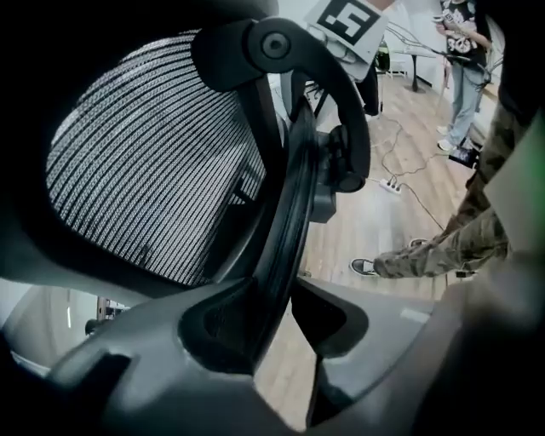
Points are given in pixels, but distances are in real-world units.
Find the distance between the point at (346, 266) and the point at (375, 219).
Taking depth into account, the point at (346, 266) and the point at (375, 219) are 39.2 cm apart.
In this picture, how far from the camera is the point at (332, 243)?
The camera is separated from the point at (332, 243) by 86.0 cm.
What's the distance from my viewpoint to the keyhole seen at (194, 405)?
No keyhole in view, so I can't say.
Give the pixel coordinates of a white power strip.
(391, 186)
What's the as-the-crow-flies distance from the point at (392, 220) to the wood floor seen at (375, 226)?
The point at (392, 220) and the wood floor seen at (375, 226) are 14.2 cm apart.
